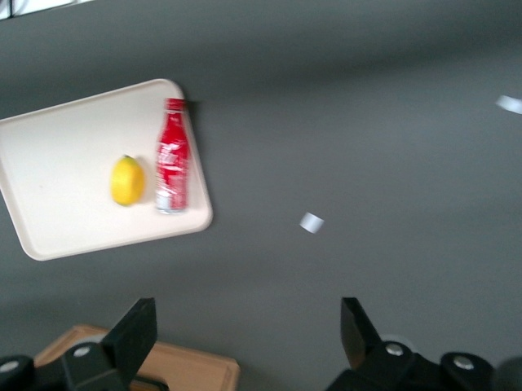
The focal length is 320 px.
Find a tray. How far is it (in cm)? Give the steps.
Position in the image: (60, 151)
Opposite edges: (81, 99), (117, 245)
Size in the image = √((117 - 81)² + (245 - 99)²) = 150 px
Physical size ≈ 26.4 cm
Depth = focal length · physical size / size in the image = 320 · 26.4 / 150 = 56.3 cm
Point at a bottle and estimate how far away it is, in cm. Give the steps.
Position in the image: (173, 142)
Opposite edges: (170, 213), (174, 99)
Size in the image = √((174 - 170)² + (213 - 99)²) = 114 px
Physical size ≈ 18.9 cm
Depth = focal length · physical size / size in the image = 320 · 18.9 / 114 = 53.1 cm
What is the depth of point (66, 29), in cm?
51.6
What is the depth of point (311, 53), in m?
0.496
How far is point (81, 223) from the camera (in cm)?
57.1
